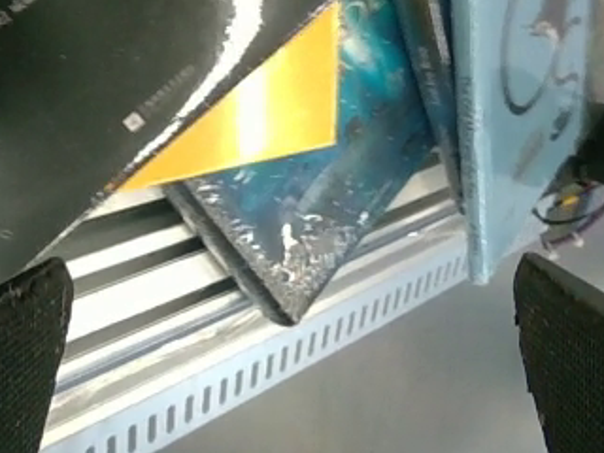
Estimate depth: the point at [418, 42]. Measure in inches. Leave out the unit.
12.6
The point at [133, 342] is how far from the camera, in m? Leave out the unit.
0.336
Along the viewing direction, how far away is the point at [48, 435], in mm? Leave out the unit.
322
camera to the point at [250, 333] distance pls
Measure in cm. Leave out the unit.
39.1
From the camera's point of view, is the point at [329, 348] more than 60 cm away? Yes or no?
No.
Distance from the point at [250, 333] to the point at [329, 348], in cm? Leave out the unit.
8.0
